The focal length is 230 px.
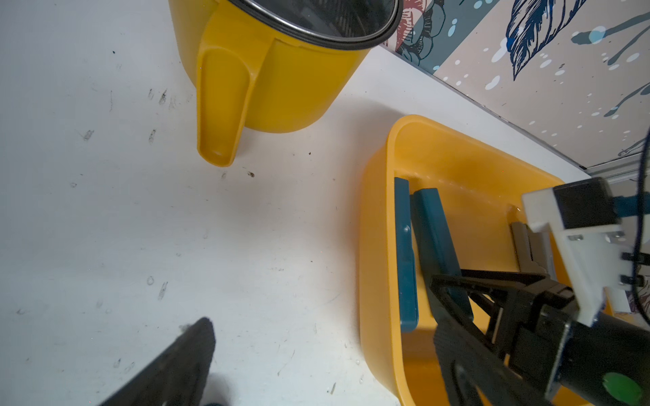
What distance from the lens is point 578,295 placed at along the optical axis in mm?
155

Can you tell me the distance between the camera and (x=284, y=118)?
20.3 cm

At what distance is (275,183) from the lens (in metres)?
0.224

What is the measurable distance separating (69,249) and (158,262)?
51 mm

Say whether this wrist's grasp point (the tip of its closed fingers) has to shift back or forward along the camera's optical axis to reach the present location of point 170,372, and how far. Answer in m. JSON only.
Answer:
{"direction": "back", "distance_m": 0.026}

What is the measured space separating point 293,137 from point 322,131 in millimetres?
37

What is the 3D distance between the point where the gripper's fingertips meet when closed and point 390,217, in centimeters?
10.5

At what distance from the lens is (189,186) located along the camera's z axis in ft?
0.630

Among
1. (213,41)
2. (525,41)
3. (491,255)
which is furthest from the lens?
(525,41)

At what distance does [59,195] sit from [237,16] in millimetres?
168

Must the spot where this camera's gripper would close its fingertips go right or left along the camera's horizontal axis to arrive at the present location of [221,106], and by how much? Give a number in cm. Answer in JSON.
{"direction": "left", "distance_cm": 6.1}

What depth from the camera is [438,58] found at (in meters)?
0.407

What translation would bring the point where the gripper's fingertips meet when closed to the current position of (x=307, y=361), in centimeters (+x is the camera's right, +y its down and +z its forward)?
(-1.4, 7.9, 9.8)

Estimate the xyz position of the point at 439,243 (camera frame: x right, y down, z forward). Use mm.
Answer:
(124, 45, 243)

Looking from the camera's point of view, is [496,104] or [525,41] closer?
[525,41]

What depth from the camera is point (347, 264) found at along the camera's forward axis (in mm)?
233

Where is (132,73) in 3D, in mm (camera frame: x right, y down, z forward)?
(-166, -101, 197)

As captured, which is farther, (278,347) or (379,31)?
(278,347)

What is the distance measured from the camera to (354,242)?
9.57 inches

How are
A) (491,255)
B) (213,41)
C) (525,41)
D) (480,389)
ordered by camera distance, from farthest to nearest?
1. (525,41)
2. (491,255)
3. (213,41)
4. (480,389)

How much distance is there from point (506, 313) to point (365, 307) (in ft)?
0.342

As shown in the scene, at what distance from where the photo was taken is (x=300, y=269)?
0.695 ft

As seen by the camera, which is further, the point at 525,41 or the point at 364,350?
the point at 525,41

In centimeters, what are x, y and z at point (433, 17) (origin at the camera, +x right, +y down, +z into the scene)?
(17.2, -26.5, 35.6)

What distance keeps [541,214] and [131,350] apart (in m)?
0.307

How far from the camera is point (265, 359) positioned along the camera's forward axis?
0.181 m

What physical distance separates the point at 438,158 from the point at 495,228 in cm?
15.9
